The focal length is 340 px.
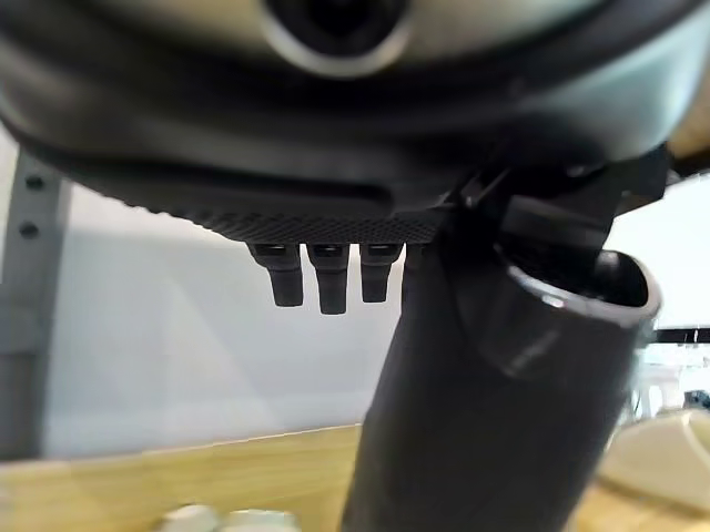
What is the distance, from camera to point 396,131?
4.7cm

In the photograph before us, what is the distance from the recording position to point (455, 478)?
7.0 centimetres

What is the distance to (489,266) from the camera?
0.194ft

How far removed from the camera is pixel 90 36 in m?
0.035

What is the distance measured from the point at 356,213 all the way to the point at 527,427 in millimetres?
51

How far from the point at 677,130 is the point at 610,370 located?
0.521 m

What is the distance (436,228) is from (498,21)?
1.50 inches

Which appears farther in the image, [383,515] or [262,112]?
[383,515]

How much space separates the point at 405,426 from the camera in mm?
73

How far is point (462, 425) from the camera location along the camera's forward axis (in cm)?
6.6

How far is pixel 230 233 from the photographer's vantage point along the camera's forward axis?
7.8 cm

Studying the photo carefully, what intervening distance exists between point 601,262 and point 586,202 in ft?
0.052

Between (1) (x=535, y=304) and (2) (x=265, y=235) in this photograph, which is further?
(2) (x=265, y=235)

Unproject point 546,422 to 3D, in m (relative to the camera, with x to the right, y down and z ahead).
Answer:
(0.033, 0.027, 0.063)

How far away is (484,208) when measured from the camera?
0.201 feet

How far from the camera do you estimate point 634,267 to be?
0.066 metres

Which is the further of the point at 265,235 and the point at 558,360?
the point at 265,235

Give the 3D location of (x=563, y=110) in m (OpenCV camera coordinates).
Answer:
(0.026, -0.022, 0.045)

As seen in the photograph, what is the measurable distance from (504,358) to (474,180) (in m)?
0.031

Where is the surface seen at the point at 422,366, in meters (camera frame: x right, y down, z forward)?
(0.010, 0.018, 0.068)
